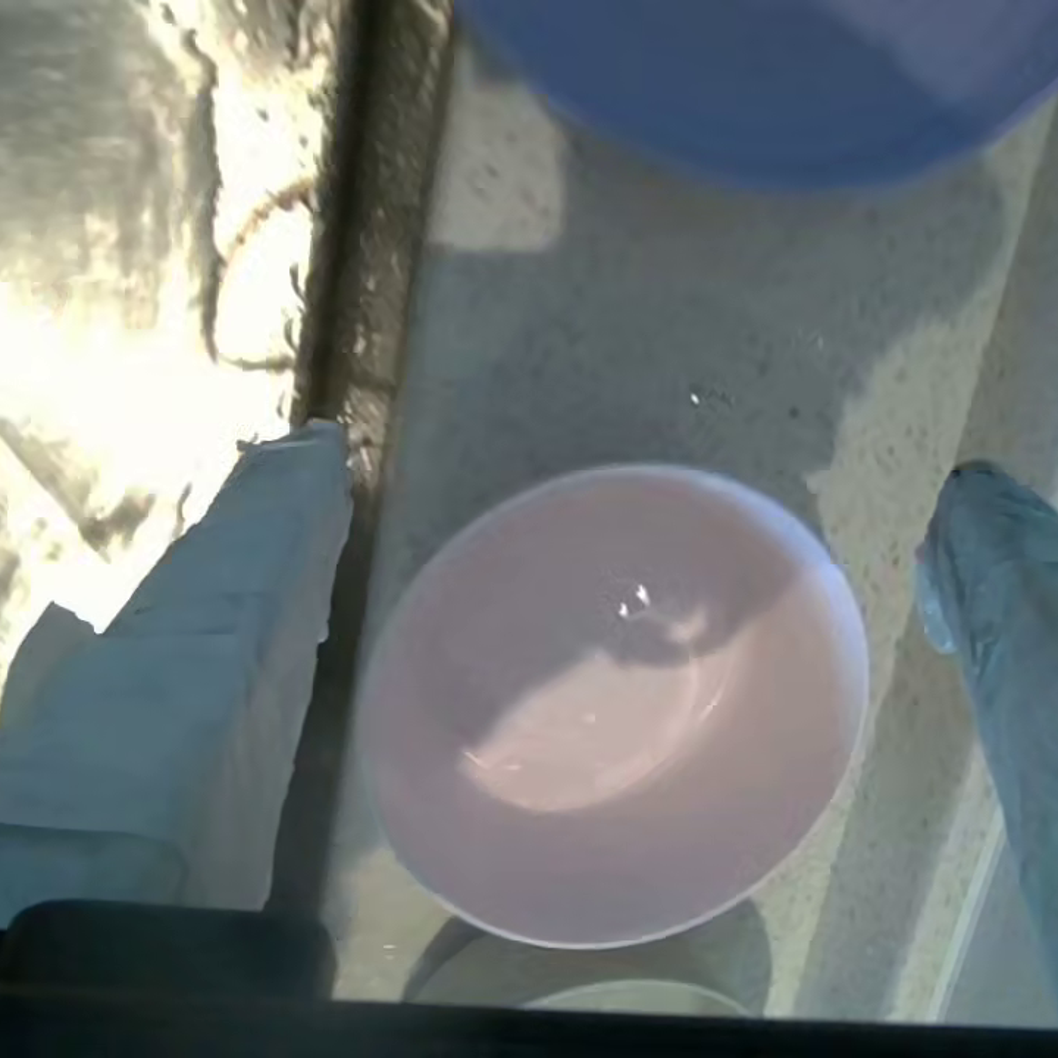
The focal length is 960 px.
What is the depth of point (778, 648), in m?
0.26
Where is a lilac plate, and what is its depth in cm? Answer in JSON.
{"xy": [785, 74], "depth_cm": 21.4}
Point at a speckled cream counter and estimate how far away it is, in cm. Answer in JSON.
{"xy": [666, 340], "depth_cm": 24.5}
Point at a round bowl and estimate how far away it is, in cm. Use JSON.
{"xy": [616, 707], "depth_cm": 26.9}
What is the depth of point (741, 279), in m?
0.24
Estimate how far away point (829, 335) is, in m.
0.25
